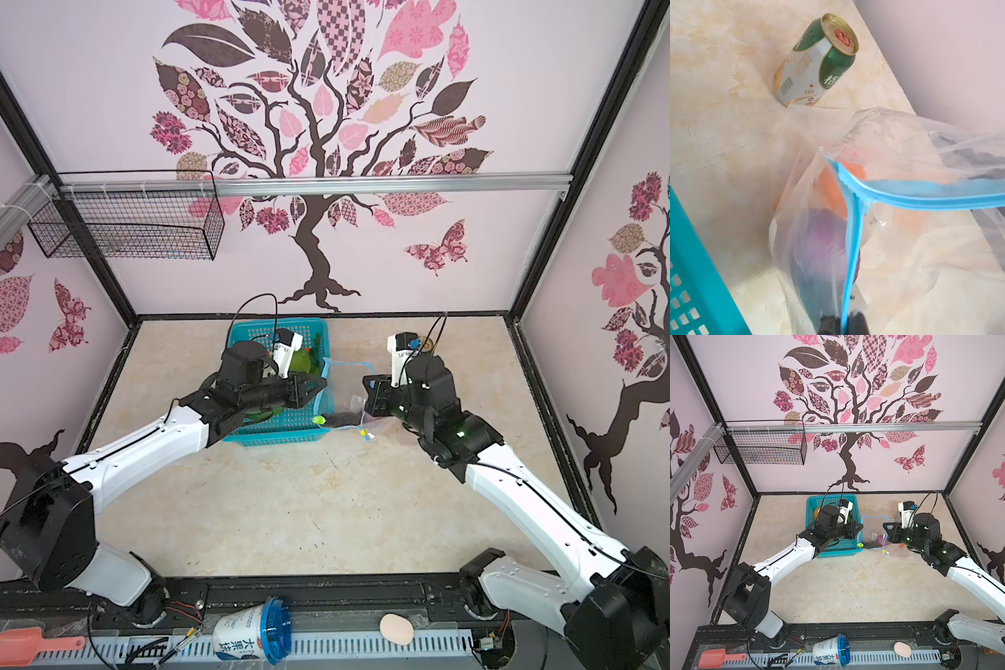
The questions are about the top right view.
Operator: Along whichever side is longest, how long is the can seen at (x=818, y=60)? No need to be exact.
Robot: About 12 cm.
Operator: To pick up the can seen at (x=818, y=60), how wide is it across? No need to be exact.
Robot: Roughly 6 cm.
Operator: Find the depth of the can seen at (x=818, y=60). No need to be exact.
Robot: Around 35 cm.
